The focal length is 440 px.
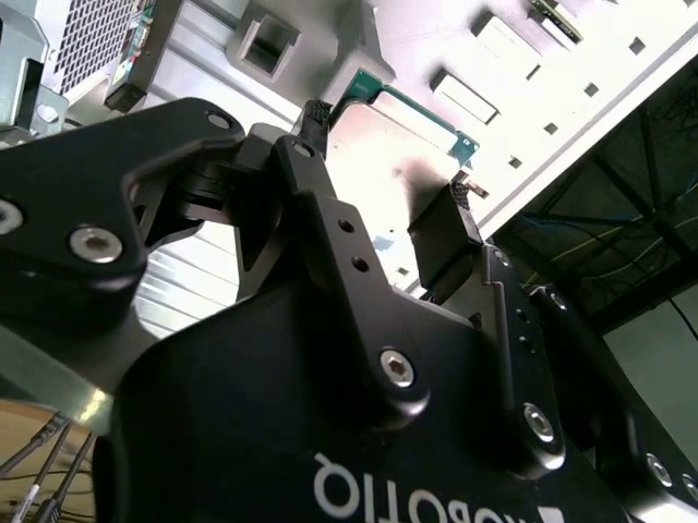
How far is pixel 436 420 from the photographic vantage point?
0.248 feet

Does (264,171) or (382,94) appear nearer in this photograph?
(264,171)

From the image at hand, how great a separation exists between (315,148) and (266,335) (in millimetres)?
62

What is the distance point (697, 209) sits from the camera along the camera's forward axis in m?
1.407

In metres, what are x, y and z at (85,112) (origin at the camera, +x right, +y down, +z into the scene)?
(-0.171, -0.097, 0.280)

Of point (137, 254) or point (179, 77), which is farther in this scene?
point (179, 77)

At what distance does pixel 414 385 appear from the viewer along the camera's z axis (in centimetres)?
6.8

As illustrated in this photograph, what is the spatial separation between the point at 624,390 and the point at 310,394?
85 mm

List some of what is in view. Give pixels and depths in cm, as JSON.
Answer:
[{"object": "cpu", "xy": [402, 136], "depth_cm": 14.0}]

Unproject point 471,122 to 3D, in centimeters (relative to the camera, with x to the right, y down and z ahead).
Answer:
(10.3, -11.3, 35.4)

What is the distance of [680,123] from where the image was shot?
1212 millimetres

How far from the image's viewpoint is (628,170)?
127.2 cm

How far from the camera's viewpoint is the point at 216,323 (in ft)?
0.226

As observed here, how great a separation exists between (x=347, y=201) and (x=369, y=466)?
10.3 cm

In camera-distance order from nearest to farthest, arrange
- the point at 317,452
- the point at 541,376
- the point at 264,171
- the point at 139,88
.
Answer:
1. the point at 317,452
2. the point at 541,376
3. the point at 264,171
4. the point at 139,88

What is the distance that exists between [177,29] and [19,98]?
0.155 meters

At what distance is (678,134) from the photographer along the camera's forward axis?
123.2 centimetres

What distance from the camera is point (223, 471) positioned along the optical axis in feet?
0.173
